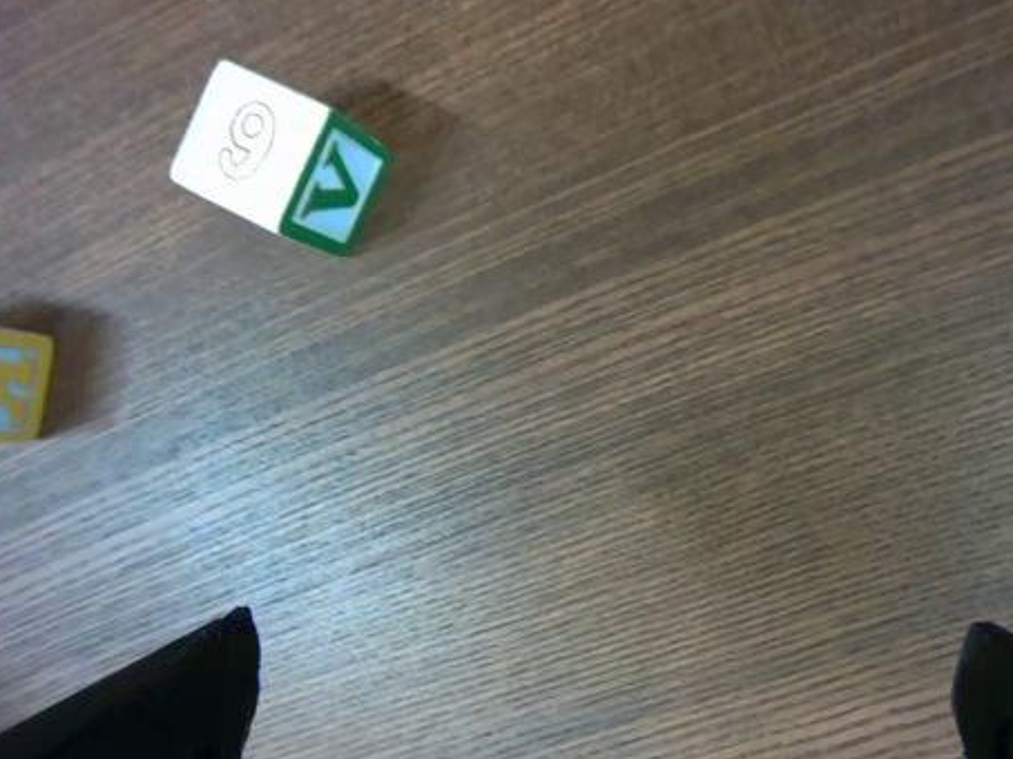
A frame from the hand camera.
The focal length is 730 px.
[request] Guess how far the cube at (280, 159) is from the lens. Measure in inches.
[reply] roughly 6.0 inches
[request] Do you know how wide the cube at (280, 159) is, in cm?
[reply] roughly 2.9 centimeters
